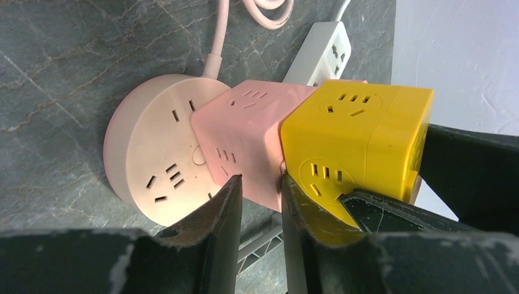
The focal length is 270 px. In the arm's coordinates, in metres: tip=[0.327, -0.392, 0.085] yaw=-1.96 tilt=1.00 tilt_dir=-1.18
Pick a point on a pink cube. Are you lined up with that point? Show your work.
Pink cube: at (245, 131)
Spot straight below the gripper: (260, 180)
Offset right in the image ≈ -0.009 m
Offset up in the image ≈ 0.030 m
Image right, in the arm's axes = (cos(yaw), sin(yaw)) = (cos(-1.96), sin(-1.96)) = (-0.379, -0.925)
Image up, in the arm's axes = (-sin(yaw), cos(yaw)) = (0.925, -0.379)
Move = offset right × image right + offset up × image up = -0.009 × (-0.379, -0.925) + 0.030 × (0.925, -0.379) = (0.031, -0.003) m
Goal = tip + move = (0.327, -0.392) + (0.031, -0.003) = (0.358, -0.395) m
Length of the move = √(0.031² + (-0.003)²) = 0.031 m
Lined up (within 0.02 m)? 0.031 ≥ 0.02, so no
